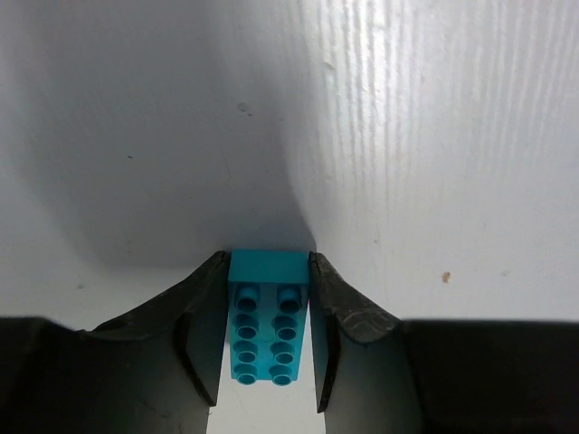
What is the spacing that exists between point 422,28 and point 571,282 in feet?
0.50

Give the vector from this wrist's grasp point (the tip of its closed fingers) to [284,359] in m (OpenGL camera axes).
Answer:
(0.006, -0.042, -0.001)

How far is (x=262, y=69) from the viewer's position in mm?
110

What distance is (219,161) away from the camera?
0.12 metres

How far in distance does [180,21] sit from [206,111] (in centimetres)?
2.7

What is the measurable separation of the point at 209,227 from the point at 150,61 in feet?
0.20

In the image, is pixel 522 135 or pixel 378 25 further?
pixel 522 135

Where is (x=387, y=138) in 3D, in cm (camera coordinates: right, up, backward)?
(3.7, 2.9, -12.6)

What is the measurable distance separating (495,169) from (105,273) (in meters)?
0.16

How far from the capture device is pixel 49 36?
0.10 meters

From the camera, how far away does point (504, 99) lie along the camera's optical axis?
0.396ft

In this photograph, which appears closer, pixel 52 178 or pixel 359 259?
pixel 52 178

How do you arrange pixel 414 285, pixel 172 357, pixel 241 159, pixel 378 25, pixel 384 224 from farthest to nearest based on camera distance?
pixel 414 285 > pixel 384 224 > pixel 241 159 > pixel 378 25 > pixel 172 357

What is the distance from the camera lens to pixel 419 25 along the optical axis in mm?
106

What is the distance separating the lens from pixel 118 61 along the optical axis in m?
0.11

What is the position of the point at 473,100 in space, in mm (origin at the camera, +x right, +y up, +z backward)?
(65, 41, -120)

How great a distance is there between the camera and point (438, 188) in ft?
0.46

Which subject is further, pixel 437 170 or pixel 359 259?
pixel 359 259

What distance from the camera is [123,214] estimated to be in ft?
0.44

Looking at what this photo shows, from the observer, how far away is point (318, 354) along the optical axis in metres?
0.10

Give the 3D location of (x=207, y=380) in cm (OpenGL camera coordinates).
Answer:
(-2.1, -4.5, -10.0)

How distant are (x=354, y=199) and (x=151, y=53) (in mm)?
86

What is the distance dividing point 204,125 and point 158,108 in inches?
0.60

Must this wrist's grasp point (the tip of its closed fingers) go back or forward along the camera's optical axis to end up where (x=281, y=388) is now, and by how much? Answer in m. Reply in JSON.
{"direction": "forward", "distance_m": 0.057}

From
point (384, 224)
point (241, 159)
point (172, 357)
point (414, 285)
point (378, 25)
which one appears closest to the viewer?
point (172, 357)

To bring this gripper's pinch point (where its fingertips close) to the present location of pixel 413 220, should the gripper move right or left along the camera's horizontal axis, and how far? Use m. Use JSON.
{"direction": "right", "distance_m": 0.059}

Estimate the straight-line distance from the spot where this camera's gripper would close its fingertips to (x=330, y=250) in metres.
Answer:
0.03
